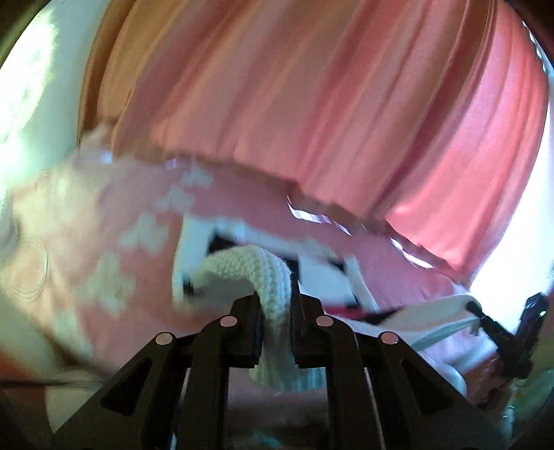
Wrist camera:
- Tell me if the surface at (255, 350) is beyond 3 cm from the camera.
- Yes.
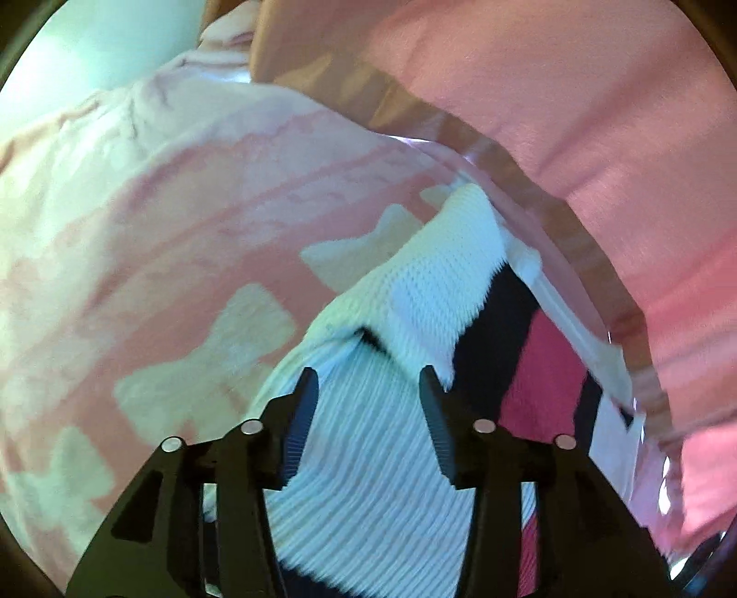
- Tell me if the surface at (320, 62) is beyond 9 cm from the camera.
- Yes.
